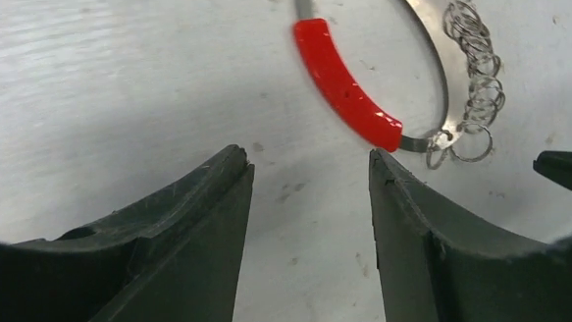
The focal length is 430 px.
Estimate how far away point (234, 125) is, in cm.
18.4
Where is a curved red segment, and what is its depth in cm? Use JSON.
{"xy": [362, 115], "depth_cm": 21.0}
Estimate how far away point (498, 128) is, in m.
0.261
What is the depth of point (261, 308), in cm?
19.1
